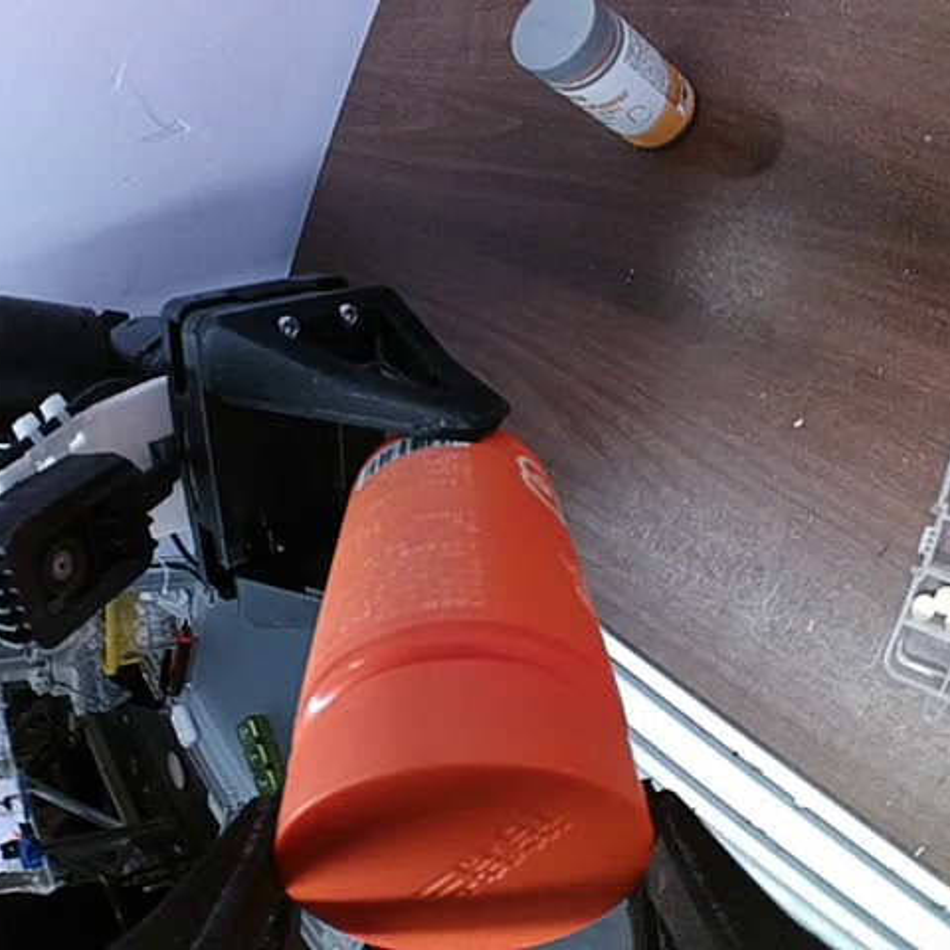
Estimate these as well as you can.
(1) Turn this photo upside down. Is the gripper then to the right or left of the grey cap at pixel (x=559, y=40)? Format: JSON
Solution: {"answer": "right"}
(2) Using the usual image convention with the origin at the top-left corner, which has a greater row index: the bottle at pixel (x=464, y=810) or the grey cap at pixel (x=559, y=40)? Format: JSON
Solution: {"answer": "the bottle"}
